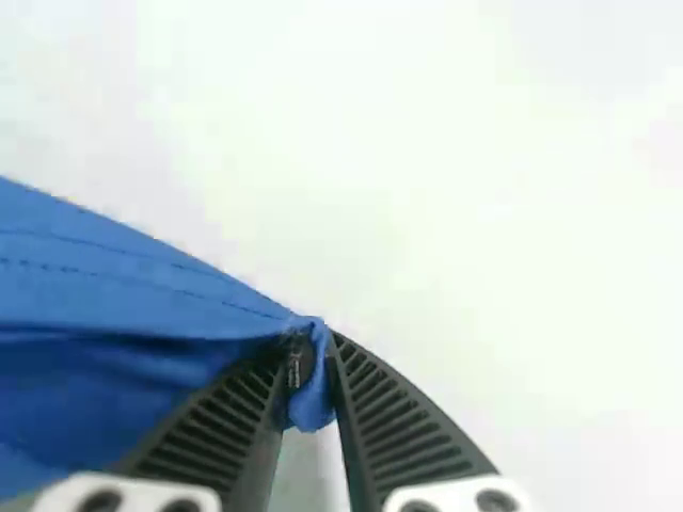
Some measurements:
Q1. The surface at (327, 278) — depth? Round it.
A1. Around 0.50m

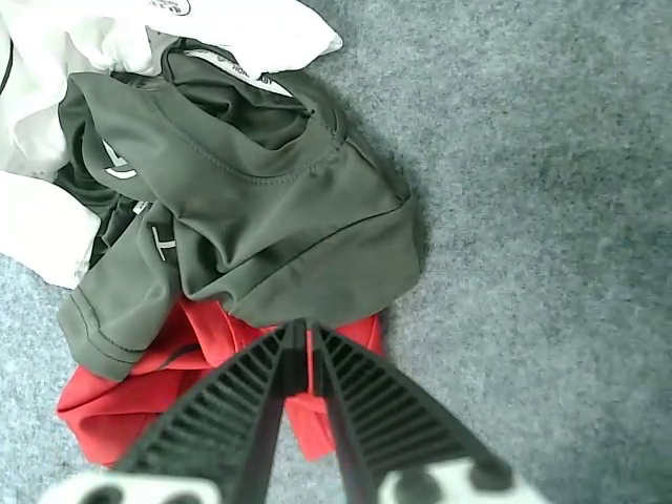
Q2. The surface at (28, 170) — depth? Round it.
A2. Around 0.29m

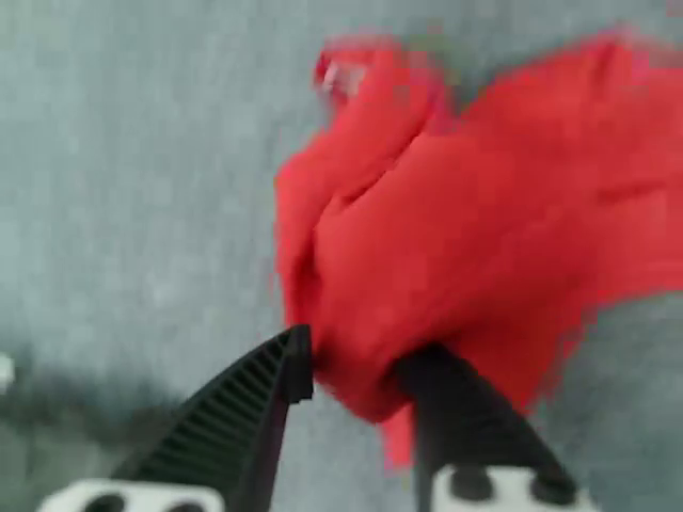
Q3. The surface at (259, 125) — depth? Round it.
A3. Around 0.25m

